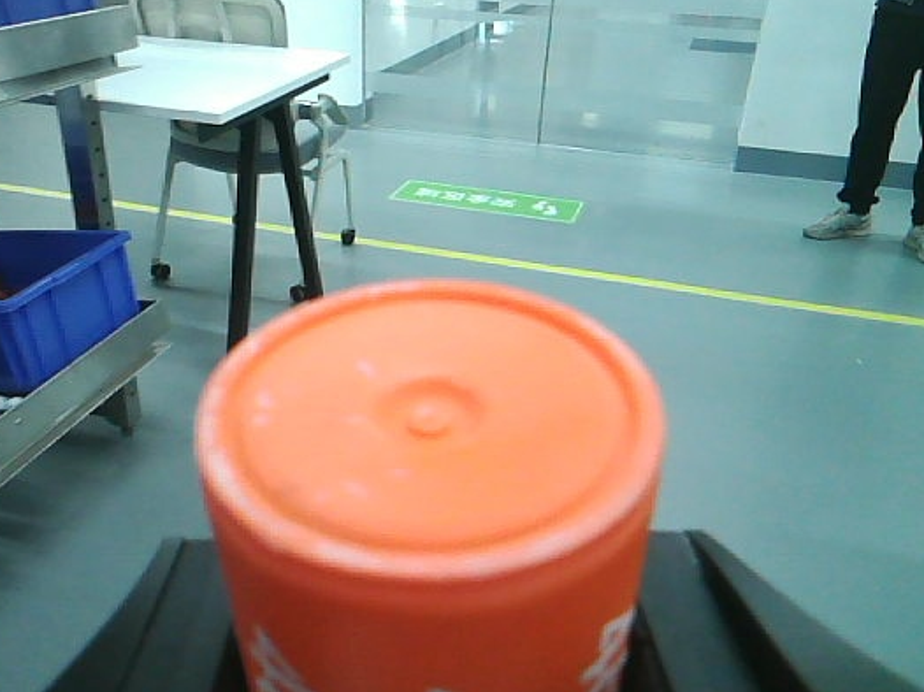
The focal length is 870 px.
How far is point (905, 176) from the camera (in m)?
3.61
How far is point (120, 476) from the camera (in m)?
1.80
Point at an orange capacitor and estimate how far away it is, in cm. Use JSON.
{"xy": [434, 543], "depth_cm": 7.1}
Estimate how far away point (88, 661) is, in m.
0.08
